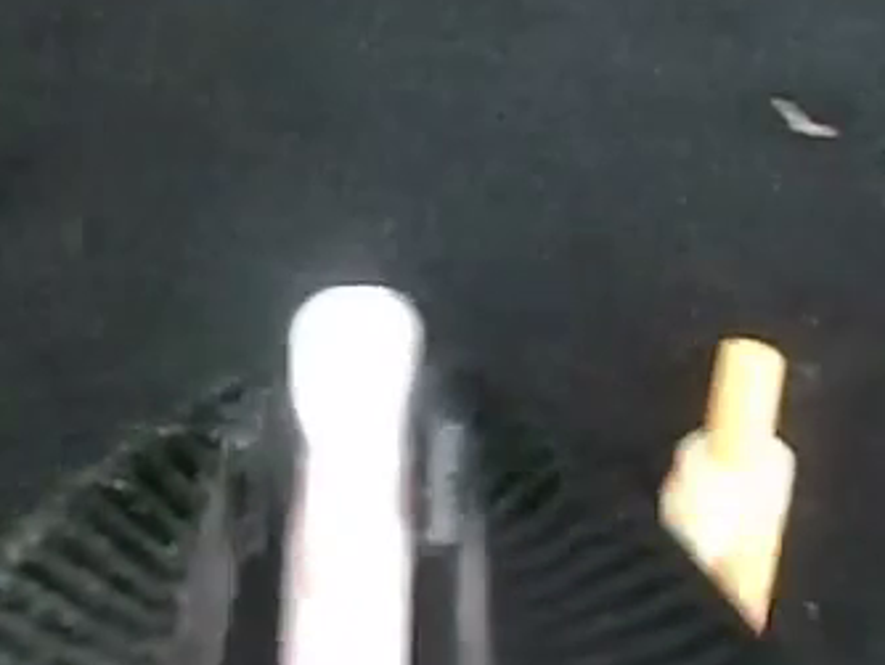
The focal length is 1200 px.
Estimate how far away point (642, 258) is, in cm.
12.8
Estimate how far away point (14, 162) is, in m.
0.12
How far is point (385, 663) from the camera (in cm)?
12.8
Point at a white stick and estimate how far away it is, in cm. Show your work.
Pixel: (356, 337)
Edge pixels: (286, 590), (408, 591)
Span in pixels = √((408 - 286)² + (591 - 590)²) = 122 px
Real span ≈ 1.3 cm
Depth = focal length × real span / span in pixels = 1200 × 1.3 / 122 = 12.8 cm
